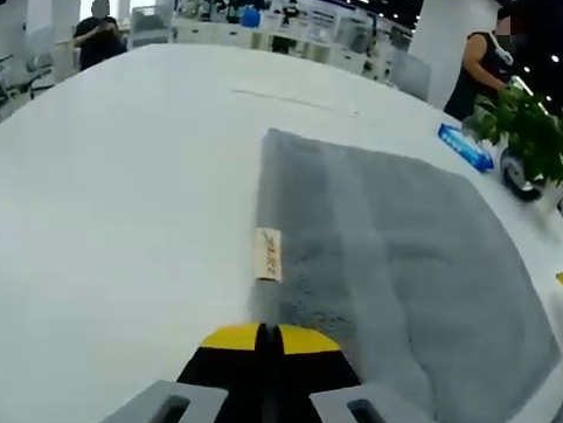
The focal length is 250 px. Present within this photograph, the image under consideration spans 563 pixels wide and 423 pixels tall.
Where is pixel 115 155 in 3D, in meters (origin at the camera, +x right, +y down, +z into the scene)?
(-0.171, -0.060, 0.211)

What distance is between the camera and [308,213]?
0.189 meters

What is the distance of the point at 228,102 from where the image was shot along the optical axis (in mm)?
370

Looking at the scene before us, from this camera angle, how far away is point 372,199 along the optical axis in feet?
0.706

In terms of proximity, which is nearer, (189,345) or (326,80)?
(189,345)

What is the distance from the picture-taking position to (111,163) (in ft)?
0.660

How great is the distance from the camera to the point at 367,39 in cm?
260.5

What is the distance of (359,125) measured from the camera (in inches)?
16.02

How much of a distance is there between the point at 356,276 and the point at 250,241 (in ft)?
0.249

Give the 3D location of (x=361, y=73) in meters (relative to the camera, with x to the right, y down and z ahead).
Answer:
(0.887, -1.502, 2.294)

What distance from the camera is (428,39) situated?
7.920 ft

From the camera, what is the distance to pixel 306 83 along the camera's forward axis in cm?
54.3

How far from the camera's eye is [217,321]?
0.125m

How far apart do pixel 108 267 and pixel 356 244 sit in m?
0.169

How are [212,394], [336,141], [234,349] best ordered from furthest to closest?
[336,141] > [234,349] > [212,394]

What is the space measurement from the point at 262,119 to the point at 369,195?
199 millimetres

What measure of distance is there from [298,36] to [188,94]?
292.3 centimetres

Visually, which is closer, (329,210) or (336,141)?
(329,210)

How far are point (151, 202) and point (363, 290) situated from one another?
6.57 inches

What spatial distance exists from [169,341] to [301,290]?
0.259 ft

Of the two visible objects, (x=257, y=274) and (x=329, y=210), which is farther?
(x=329, y=210)

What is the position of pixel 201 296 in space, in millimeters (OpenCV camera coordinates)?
(-46, 49, 134)

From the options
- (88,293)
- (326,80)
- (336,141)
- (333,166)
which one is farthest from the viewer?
(326,80)
